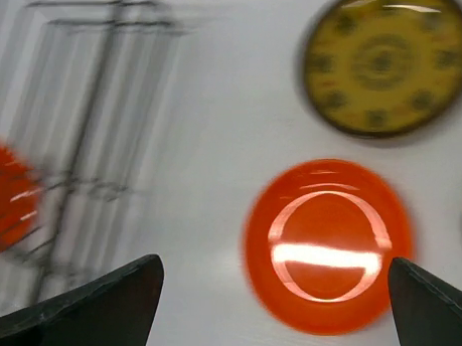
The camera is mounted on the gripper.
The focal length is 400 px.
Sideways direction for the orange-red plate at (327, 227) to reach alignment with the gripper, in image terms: left.
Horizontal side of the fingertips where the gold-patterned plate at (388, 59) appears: right
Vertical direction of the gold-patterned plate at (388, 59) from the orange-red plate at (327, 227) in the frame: up
